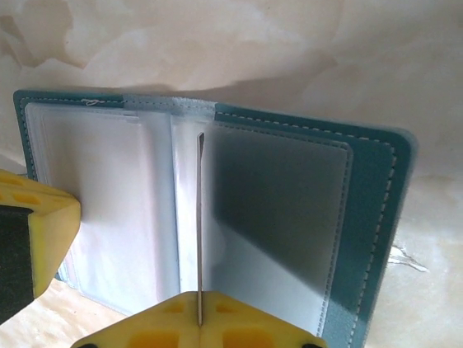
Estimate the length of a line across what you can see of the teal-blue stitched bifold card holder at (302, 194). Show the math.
Actual size: about 15.8 cm
Edge pixels: (26, 161), (388, 254)
Size in the image = sqrt((388 - 26)^2 + (254 - 161)^2) = 374 px
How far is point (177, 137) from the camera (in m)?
0.120
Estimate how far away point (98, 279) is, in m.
0.161
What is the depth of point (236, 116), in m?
0.110
